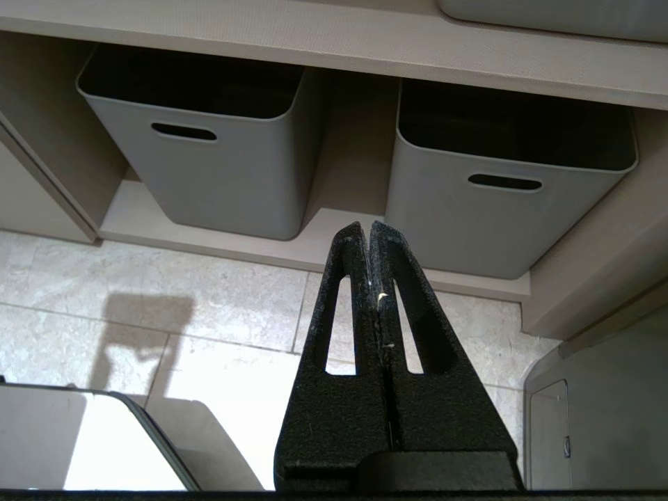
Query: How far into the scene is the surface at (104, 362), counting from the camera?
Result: 710 millimetres
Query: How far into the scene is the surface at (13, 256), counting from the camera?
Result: 791 millimetres
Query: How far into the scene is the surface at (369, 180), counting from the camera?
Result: 819 millimetres
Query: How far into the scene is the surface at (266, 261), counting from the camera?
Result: 779 millimetres
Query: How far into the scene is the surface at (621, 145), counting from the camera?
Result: 495 millimetres
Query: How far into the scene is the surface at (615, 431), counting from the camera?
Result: 445 millimetres
